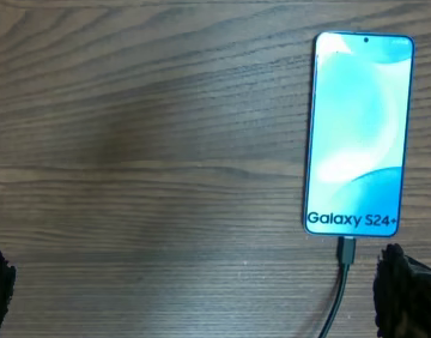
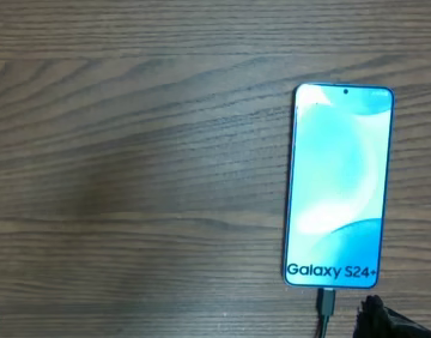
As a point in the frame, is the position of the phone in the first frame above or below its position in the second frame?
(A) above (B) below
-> A
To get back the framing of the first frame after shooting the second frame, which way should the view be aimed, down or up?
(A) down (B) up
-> A
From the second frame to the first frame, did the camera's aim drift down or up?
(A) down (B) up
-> A
